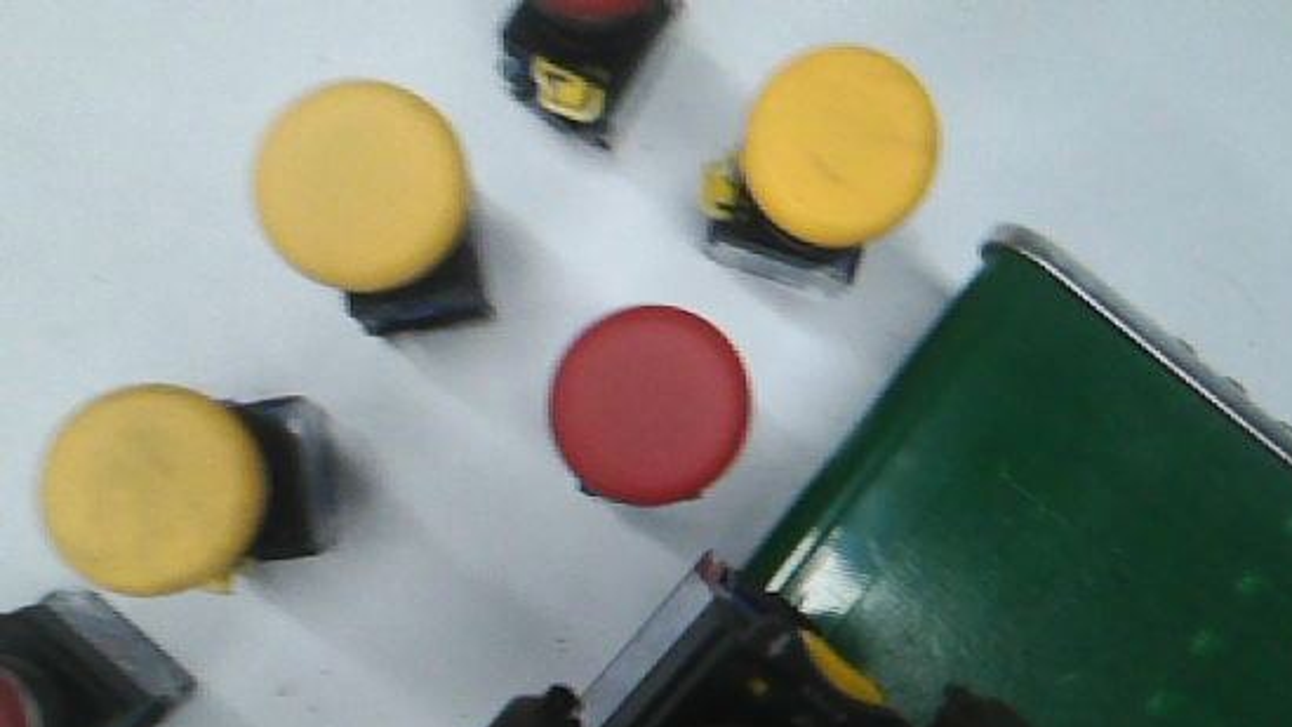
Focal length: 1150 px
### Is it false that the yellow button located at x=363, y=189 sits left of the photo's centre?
no

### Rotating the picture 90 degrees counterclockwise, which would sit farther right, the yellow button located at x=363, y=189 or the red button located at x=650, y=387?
the red button

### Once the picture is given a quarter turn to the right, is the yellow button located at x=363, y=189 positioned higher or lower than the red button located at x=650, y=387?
higher

